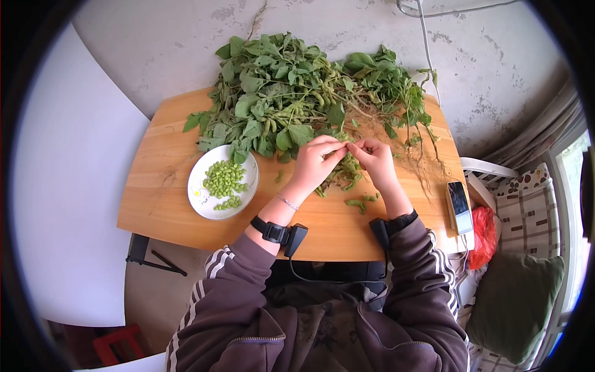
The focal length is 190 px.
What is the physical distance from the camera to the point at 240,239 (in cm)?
35.0

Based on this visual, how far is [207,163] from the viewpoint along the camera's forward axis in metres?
0.464

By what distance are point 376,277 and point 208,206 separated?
0.516 m

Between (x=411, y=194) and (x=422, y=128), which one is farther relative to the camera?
(x=422, y=128)

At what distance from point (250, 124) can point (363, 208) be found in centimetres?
34.6

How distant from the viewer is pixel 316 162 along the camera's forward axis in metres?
0.353

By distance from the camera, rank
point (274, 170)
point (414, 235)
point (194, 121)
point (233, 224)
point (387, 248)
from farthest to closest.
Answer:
point (194, 121) → point (274, 170) → point (233, 224) → point (387, 248) → point (414, 235)

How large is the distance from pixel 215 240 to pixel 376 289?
1.602 ft

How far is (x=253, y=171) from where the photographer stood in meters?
0.451

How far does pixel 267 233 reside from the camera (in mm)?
349

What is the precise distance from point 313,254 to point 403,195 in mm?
225

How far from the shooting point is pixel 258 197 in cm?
45.3

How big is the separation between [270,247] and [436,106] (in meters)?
0.742

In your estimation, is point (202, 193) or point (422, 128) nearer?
point (202, 193)

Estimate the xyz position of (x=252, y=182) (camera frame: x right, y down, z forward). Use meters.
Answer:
(-0.128, -0.029, 0.449)

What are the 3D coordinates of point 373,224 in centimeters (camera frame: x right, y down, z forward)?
(14.6, 6.4, 38.7)

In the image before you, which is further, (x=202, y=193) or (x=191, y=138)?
(x=191, y=138)

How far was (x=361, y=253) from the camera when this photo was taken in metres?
0.398

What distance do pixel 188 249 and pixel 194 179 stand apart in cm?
79.6

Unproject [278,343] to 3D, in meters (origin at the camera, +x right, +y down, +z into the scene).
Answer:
(-0.031, 0.174, 0.171)

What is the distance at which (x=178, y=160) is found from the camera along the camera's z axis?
480mm

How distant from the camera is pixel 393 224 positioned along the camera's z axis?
0.356 meters

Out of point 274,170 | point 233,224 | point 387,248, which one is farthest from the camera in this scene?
point 274,170
